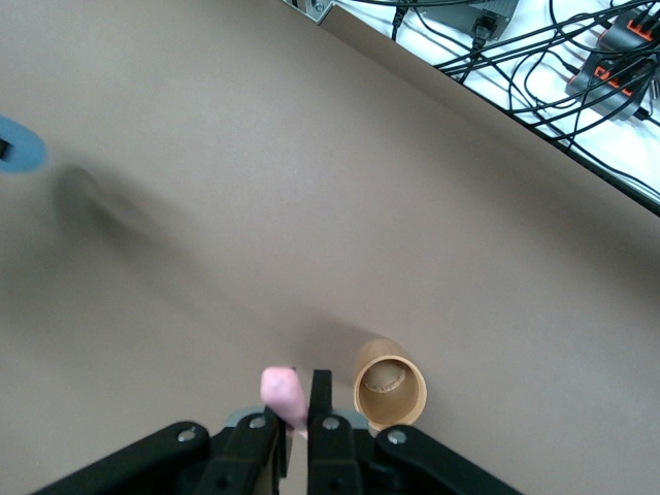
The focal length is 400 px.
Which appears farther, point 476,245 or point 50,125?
point 50,125

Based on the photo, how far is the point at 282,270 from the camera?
0.574 meters

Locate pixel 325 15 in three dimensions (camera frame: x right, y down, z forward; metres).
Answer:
(-0.011, -0.343, 0.583)

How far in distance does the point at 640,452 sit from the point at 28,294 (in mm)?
901

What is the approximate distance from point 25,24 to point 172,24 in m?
0.233

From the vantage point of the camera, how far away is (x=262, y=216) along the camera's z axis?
57.9 centimetres

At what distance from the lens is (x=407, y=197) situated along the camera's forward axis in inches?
22.31

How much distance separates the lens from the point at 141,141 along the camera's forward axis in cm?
59.4

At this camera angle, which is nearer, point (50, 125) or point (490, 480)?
point (490, 480)

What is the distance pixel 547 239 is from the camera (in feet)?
1.812

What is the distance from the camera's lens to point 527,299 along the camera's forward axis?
55.1 cm

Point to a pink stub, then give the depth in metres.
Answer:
(283, 397), 0.122 metres

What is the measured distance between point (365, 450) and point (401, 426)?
0.012m

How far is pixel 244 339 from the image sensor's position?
57.4 centimetres

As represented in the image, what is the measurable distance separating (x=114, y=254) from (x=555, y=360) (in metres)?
0.649

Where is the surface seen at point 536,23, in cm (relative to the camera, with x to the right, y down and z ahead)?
(29.2, -32.3, 56.5)

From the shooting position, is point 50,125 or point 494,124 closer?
point 494,124

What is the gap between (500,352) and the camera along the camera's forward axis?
21.70 inches
